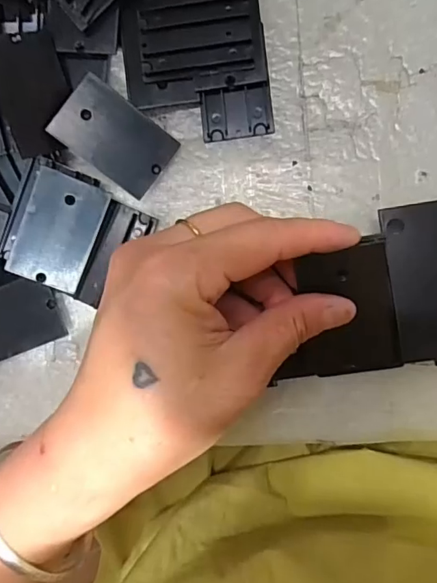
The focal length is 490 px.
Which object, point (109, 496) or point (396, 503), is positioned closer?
point (109, 496)

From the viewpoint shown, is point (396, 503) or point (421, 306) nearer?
point (421, 306)

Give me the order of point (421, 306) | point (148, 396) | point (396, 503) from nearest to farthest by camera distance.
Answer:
point (148, 396) → point (421, 306) → point (396, 503)

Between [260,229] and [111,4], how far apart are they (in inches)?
5.77

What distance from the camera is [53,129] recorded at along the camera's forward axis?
233mm

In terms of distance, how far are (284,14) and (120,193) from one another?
122mm

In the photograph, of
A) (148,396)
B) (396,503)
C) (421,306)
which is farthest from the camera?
(396,503)

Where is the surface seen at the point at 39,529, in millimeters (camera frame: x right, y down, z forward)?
(-63, 83, 173)

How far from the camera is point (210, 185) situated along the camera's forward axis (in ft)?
0.82

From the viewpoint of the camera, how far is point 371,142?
24.2cm

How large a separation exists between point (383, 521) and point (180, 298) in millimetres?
190

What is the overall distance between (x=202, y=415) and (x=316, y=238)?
0.247 ft

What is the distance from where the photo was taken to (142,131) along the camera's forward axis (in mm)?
244

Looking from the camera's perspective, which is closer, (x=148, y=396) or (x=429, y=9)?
(x=148, y=396)

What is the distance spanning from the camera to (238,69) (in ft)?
0.78

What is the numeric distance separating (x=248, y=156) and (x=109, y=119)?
0.07 m

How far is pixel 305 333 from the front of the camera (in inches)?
7.47

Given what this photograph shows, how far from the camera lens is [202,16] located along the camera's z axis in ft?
0.78

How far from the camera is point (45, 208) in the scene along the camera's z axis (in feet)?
0.79

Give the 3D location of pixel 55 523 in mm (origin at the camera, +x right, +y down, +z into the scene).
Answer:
(-56, 80, 172)

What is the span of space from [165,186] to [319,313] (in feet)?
0.36

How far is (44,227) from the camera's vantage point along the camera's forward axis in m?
0.24

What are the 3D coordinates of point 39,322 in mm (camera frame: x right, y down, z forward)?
(-93, 16, 255)
